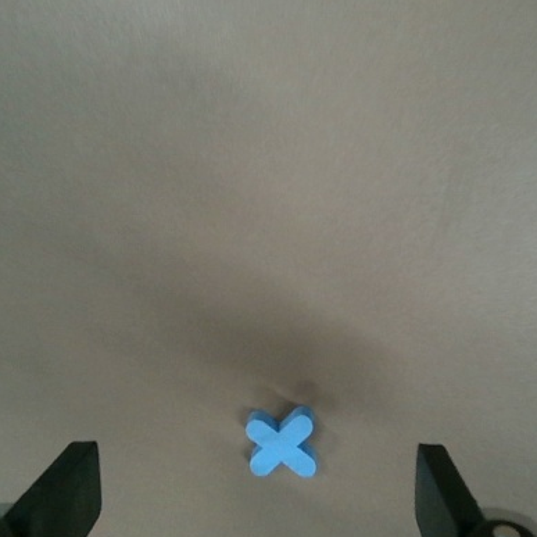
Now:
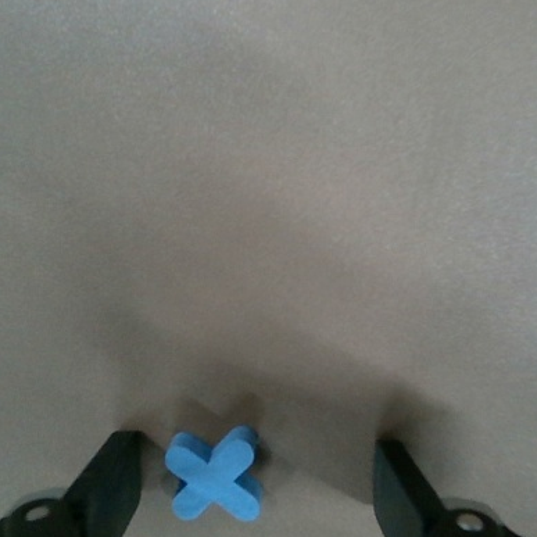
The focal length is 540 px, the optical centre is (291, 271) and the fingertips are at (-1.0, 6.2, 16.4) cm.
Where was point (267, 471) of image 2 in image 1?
[322, 439]
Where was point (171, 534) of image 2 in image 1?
[248, 487]
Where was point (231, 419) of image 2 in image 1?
[295, 400]
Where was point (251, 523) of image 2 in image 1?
[310, 479]
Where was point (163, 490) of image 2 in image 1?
[242, 453]
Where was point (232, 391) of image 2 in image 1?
[295, 380]
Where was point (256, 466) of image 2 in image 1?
[314, 435]
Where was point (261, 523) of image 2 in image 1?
[318, 479]
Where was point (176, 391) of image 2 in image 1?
[252, 380]
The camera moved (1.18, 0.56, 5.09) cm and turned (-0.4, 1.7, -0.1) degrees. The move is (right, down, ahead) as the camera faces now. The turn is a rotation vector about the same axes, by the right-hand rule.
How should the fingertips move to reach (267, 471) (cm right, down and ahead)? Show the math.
Match in image 1: (322, 439)
Lens distortion: small
Without the rotation = (322, 439) rotated by (0.4, -1.7, 0.1) degrees = (306, 435)
Parallax in x = 306 − 267 = 39 px
Pixels from centre = 306 − 291 = 15 px
Depth = (focal length × move right − pixels from centre × move ahead) ÷ parallax = (540 × 1.18 − 15 × 5.09) ÷ 39 = (637.2 − 76.35) ÷ 39 = 560.85 ÷ 39 = 14.4 cm
Right of the camera = (x − centre x) × depth ÷ focal length = (267 − 291) × 14.4 ÷ 540 = -0.6 cm
Down from the camera = (y − centre y) × depth ÷ focal length = (471 − 271) × 14.4 ÷ 540 = 5.3 cm
From the fingertips = (right, down, depth) − fingertips = (-0.6, 5.3, 14.4) − (-1.0, 6.2, 16.4) = (0.4, -0.9, -2.0) cm
Between the fingers? maybe
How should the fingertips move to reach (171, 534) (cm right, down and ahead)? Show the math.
Match in image 1: (248, 487)
Lens distortion: small
Without the rotation = (248, 487) rotated by (0.4, -1.7, 0.1) degrees = (232, 483)
Parallax in x = 232 − 171 = 61 px
Pixels from centre = 232 − 291 = -59 px
Depth = (focal length × move right − pixels from centre × move ahead) ÷ parallax = (540 × 1.18 − (-59) × 5.09) ÷ 61 = (637.2 − (-300.31)) ÷ 61 = 937.51 ÷ 61 = 15.4 cm
Right of the camera = (x − centre x) × depth ÷ focal length = (171 − 291) × 15.4 ÷ 540 = -3.4 cm
Down from the camera = (y − centre y) × depth ÷ focal length = (534 − 271) × 15.4 ÷ 540 = 7.5 cm
From the fingertips = (right, down, depth) − fingertips = (-3.4, 7.5, 15.4) − (-1.0, 6.2, 16.4) = (-2.4, 1.3, -1.0) cm
Between the fingers? maybe
